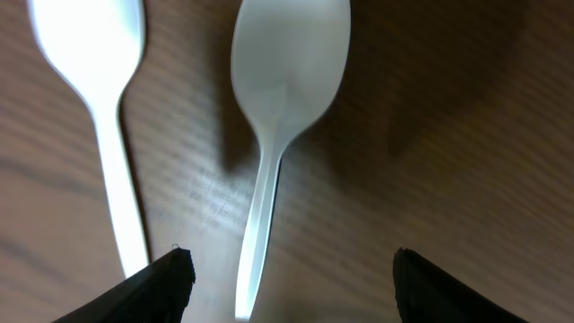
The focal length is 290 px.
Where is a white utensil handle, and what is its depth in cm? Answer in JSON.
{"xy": [122, 202], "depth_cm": 12.7}
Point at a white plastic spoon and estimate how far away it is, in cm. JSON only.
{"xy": [291, 35], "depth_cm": 9.6}
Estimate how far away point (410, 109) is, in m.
0.111
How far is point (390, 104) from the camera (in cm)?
11.0
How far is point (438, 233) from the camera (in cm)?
13.2
